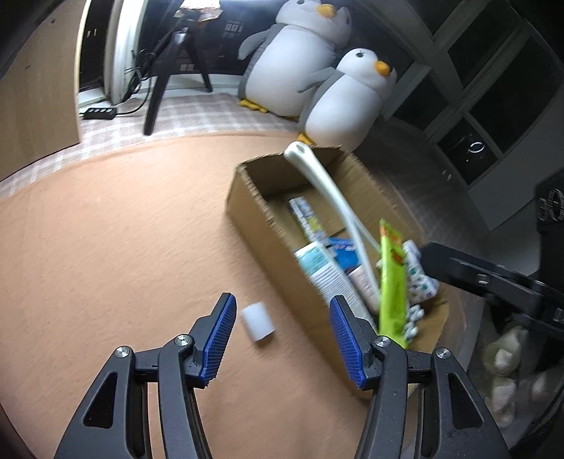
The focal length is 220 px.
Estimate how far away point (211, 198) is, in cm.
22.5
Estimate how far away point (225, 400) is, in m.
0.137
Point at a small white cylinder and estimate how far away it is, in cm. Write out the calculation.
Pixel: (258, 320)
Opposite edges: (248, 304), (265, 339)
Size in the image = √((265 − 248)² + (339 − 304)²) = 39 px
Physical size ≈ 3.2 cm
Depth = focal length × physical size / size in the image = 220 × 3.2 / 39 = 18.1 cm
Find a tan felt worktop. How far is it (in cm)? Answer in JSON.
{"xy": [105, 247], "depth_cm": 15.3}
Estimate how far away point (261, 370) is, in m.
0.161
